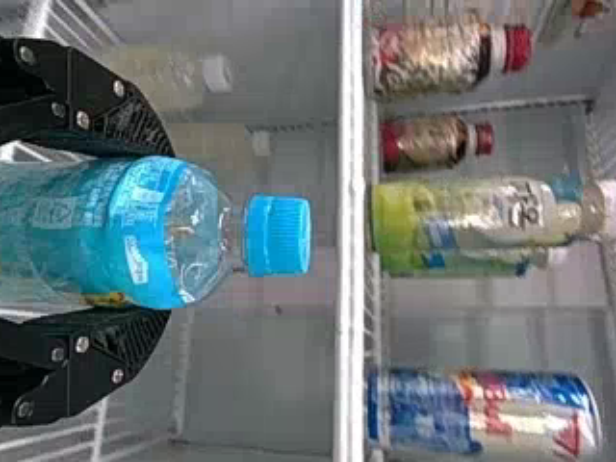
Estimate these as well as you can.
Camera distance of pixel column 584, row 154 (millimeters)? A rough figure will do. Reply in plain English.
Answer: Looks like 553 millimeters.
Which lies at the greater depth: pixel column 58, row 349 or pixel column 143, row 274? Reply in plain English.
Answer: Pixel column 143, row 274, I'd say.
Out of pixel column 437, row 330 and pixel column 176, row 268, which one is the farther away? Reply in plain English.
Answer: Pixel column 437, row 330, it's more distant.
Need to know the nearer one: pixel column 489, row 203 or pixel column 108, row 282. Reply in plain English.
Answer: Pixel column 108, row 282 is nearer the lens.
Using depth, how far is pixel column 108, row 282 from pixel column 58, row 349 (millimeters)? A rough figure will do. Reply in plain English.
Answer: Roughly 40 millimeters in a straight line.
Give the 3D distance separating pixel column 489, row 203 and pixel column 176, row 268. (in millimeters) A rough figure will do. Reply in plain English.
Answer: Best guess: 225 millimeters.
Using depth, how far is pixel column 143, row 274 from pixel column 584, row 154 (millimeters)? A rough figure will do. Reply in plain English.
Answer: Around 599 millimeters.
